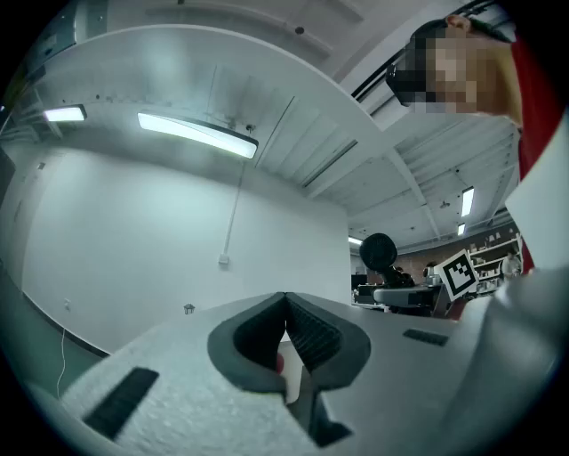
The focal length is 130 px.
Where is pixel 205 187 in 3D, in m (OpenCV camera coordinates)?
(-0.925, -0.462, 1.405)

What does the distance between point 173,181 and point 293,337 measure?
1815 millimetres

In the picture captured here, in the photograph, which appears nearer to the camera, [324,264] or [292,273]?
[292,273]

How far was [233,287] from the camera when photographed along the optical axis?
4.084ft

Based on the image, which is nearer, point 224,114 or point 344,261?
point 224,114

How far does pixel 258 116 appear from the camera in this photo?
113.1 centimetres

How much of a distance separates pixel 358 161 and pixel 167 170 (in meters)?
2.278

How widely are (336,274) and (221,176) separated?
7.051ft

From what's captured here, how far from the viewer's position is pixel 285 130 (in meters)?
1.286

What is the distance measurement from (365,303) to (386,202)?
2.687m

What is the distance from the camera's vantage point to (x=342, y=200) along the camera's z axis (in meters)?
2.487

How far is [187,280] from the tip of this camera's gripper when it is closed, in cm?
140.2

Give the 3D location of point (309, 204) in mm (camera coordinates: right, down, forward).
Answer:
(402, -363, 2121)

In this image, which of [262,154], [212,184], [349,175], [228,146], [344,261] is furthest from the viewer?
[344,261]

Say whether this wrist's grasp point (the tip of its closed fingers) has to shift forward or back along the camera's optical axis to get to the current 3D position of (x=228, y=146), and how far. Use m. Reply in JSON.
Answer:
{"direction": "forward", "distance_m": 0.968}

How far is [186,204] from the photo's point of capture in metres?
1.246

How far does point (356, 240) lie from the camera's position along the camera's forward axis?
3.259 metres

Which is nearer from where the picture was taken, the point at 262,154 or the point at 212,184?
the point at 212,184

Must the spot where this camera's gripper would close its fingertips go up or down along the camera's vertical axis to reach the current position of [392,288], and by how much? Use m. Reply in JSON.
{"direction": "down", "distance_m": 0.063}

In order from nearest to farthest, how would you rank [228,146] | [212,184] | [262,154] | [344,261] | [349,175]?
[228,146] → [212,184] → [262,154] → [349,175] → [344,261]

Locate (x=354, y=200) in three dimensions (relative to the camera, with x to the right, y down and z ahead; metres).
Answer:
(1.363, -0.513, 2.440)

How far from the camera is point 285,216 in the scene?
181.6 cm

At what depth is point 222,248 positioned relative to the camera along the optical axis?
1.312 meters

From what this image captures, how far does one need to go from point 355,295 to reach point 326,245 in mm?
2559

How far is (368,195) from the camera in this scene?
2.229m

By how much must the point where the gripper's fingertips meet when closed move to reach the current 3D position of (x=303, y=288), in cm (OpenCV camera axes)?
(23.0, 72.8, 150.4)

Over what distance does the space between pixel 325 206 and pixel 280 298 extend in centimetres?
236.4
